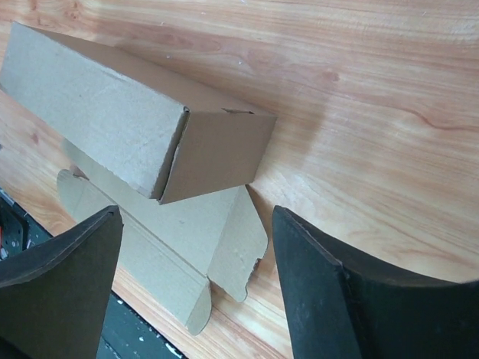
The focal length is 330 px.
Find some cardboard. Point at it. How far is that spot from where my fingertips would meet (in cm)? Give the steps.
Where the fingertips would meet: at (183, 213), depth ~ 14.9 cm
Cardboard: at (176, 136), depth ~ 14.9 cm
Ahead = object depth - fingertip depth = 14.9 - 14.9 = 0.0 cm
Right of the fingertips ~ -0.3 cm
Down from the fingertips ~ -3.5 cm
Total distance = sqrt(ahead**2 + right**2 + down**2) = sqrt(0.0**2 + (-0.3)**2 + (-3.5)**2) = 3.5 cm
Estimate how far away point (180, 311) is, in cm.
29.3
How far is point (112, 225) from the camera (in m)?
0.129
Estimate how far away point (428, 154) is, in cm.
16.6
